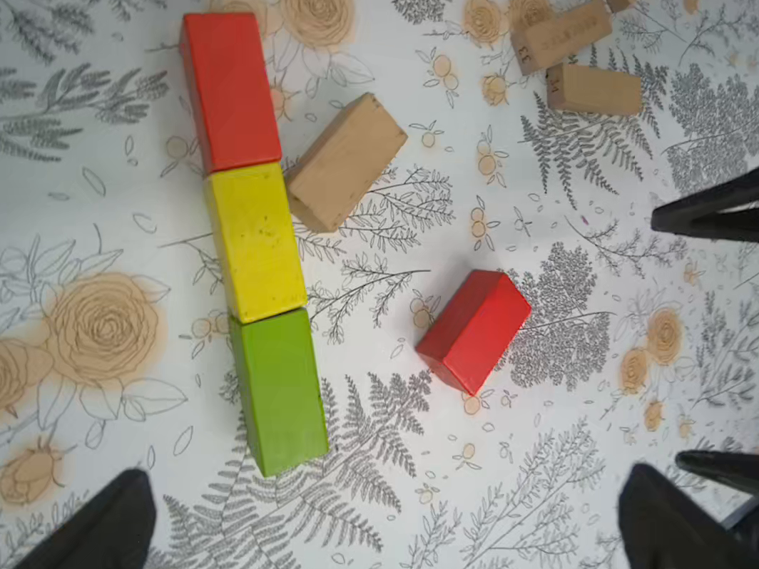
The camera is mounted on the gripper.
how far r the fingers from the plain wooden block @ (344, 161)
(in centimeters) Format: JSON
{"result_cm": 15}
